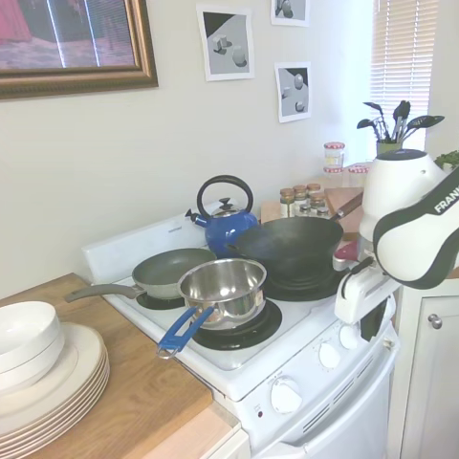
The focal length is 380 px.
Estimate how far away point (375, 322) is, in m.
0.661
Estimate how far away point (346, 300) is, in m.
0.569
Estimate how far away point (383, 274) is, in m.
0.591
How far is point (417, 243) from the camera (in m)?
0.415
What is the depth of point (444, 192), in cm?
38.8
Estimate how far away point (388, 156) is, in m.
0.520
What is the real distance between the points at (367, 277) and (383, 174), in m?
0.157
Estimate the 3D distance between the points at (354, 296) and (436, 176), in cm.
20.3
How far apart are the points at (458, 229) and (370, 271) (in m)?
0.208
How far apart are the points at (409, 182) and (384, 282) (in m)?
0.184
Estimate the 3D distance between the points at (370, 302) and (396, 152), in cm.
23.5
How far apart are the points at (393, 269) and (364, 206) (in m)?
0.143
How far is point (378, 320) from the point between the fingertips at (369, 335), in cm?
4.2
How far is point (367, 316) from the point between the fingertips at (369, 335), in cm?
6.0
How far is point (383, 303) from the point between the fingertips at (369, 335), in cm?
7.7
